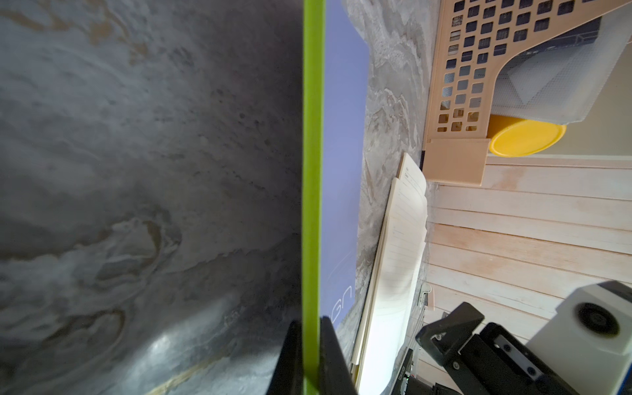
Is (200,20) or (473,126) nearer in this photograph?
(200,20)

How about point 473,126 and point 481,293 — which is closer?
point 473,126

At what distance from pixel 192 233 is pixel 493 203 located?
0.811m

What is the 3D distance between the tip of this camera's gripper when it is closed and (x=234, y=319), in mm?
38

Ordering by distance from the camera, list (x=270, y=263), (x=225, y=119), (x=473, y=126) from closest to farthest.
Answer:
(x=225, y=119) < (x=270, y=263) < (x=473, y=126)

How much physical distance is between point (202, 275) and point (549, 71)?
496 mm

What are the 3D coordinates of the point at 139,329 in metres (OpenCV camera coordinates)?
(-0.058, 0.040, 0.075)

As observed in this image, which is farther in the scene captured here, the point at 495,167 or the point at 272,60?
the point at 495,167

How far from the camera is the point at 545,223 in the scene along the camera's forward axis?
0.588 m

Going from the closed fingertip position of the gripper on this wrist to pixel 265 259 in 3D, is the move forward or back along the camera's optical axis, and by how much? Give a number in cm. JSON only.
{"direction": "forward", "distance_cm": 2.3}

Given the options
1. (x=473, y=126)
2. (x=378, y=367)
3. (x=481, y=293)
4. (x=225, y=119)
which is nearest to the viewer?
(x=225, y=119)

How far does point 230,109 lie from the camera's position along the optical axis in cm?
9.1

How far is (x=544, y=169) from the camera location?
1.906 ft

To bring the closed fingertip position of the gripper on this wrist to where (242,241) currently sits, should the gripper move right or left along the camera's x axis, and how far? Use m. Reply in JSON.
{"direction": "left", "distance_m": 0.032}

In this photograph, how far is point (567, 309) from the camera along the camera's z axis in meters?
0.169

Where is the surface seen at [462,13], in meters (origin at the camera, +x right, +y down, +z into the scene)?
(0.243, -0.283, 0.353)

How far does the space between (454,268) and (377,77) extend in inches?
28.71

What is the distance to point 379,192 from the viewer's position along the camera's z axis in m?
0.249

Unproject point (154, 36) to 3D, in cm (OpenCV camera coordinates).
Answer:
(-4.8, -4.8, 6.8)

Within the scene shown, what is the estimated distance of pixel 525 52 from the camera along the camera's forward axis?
0.332m

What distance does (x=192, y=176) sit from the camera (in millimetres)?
82

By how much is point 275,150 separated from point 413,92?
27.8 centimetres

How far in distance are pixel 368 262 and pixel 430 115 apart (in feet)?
0.942

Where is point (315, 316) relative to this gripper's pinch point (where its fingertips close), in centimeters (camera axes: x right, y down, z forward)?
(0.2, -1.5, -2.2)

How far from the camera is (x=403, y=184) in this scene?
11.67 inches

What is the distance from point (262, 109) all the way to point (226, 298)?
83 millimetres

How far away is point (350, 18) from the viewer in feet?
0.510
